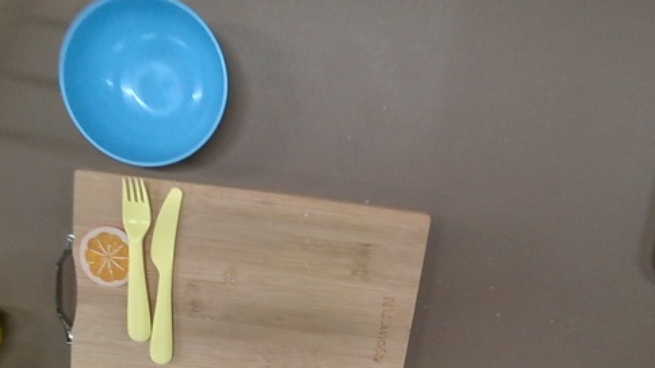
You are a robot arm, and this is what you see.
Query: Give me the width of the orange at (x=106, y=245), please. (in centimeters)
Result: 4.7
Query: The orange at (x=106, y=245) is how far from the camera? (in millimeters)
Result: 486
